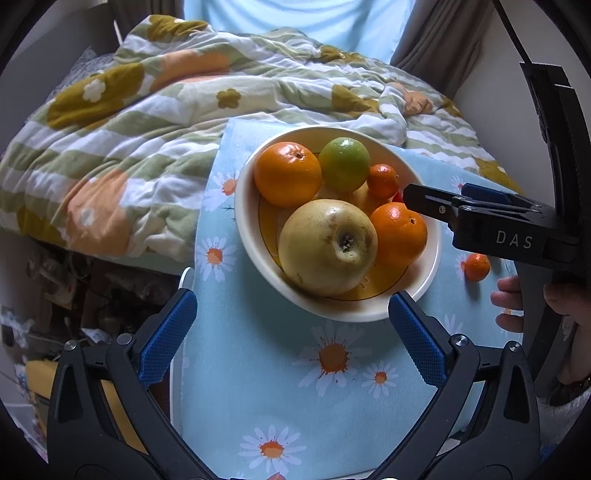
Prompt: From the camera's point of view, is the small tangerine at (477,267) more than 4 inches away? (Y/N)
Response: Y

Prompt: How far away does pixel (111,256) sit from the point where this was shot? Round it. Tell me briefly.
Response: 15 inches, roughly.

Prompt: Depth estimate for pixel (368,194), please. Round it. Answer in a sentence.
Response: It's roughly 9 inches from the lens.

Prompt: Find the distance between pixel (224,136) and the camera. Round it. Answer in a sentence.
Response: That's 10 inches.

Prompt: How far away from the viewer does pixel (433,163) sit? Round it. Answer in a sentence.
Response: Its depth is about 12 inches.

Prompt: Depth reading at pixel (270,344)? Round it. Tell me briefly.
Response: Roughly 6 inches from the viewpoint.

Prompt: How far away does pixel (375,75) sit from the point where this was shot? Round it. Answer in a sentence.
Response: Pixel (375,75) sits about 30 inches away.

